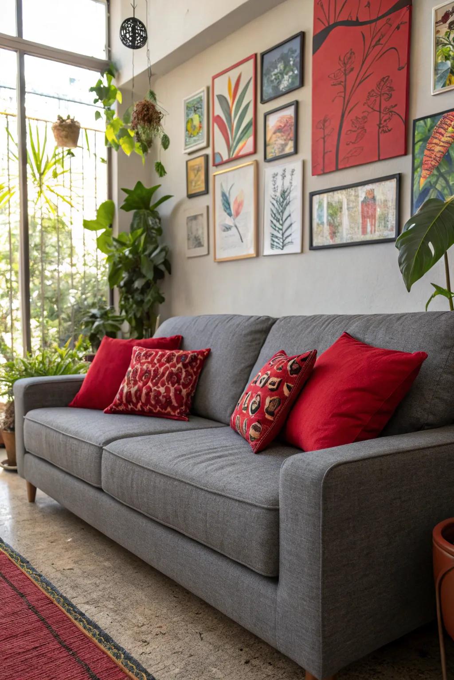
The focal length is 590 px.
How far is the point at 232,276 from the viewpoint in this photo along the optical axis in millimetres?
3572

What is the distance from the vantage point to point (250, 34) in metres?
3.32

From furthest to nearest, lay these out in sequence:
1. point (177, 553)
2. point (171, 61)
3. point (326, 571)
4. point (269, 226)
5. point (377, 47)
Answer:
1. point (171, 61)
2. point (269, 226)
3. point (377, 47)
4. point (177, 553)
5. point (326, 571)

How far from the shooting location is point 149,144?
3863mm

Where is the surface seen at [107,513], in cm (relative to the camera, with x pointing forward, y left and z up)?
(218, 44, -64)

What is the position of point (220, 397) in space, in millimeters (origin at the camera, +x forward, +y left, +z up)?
(2600, 28, -254)

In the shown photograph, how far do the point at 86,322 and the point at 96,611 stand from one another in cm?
263

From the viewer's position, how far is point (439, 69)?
2.31m

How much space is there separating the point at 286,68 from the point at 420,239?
1.64m

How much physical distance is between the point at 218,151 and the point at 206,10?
2.56 ft

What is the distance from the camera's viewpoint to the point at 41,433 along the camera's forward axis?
269cm

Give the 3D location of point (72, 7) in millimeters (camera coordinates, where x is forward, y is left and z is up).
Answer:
(4301, 1125, 2418)

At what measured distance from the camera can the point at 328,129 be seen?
2824 mm

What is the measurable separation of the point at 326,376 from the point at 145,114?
2466mm

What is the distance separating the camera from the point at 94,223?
4.25m

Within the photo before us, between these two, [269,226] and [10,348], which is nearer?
[269,226]

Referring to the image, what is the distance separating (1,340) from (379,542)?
11.1ft

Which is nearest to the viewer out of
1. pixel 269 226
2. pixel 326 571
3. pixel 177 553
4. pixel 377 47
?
pixel 326 571

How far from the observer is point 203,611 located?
1.85 meters

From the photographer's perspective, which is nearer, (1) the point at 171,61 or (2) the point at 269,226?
(2) the point at 269,226

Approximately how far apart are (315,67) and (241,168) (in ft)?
2.38

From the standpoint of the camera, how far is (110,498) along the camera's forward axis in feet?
7.16

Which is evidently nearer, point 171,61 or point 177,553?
point 177,553
